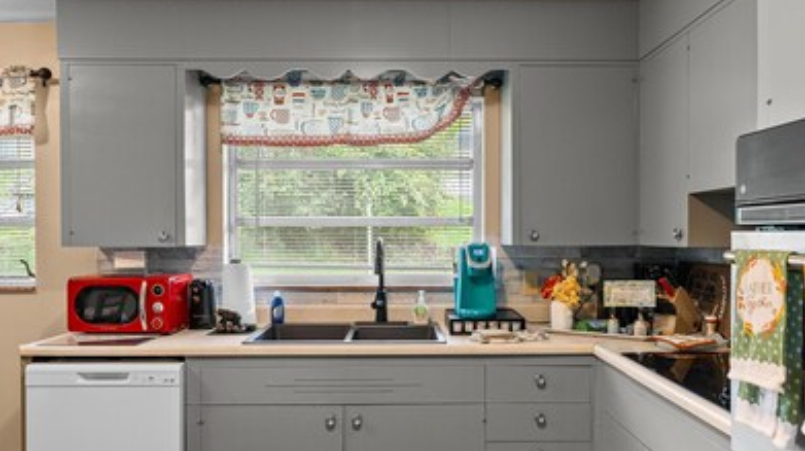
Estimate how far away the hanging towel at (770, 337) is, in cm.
125.7
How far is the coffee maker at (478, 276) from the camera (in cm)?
308.2
